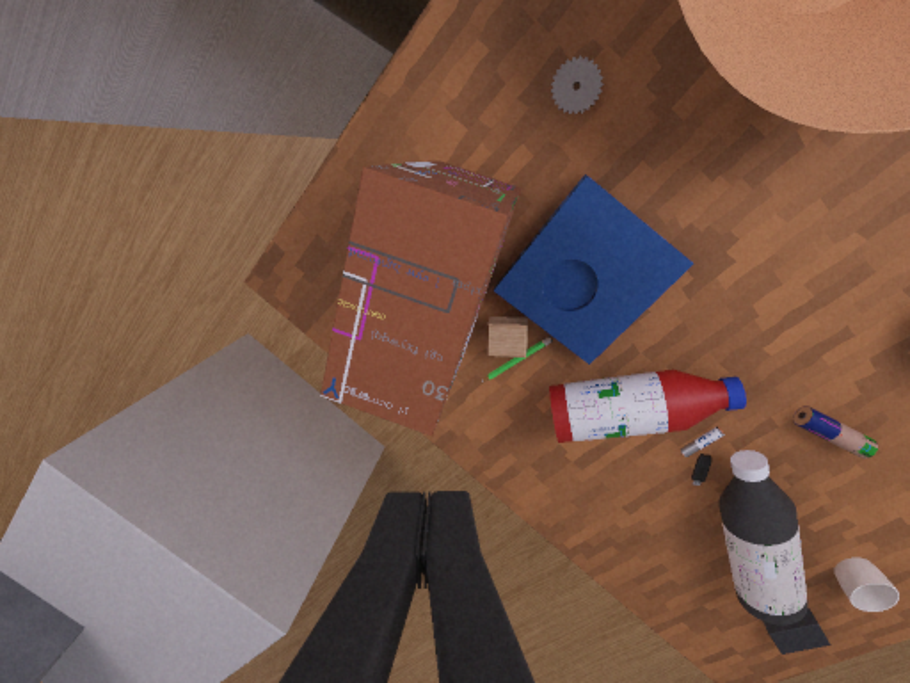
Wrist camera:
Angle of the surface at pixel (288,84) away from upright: 0°
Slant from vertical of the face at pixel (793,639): 89°
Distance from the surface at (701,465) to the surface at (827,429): 4.5in
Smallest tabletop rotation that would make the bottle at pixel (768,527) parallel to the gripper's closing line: 72°
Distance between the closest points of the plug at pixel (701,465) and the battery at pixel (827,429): 3.2in
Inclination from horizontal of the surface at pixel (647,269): 0°
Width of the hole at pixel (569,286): 1.9in
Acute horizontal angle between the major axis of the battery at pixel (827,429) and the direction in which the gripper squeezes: 27°
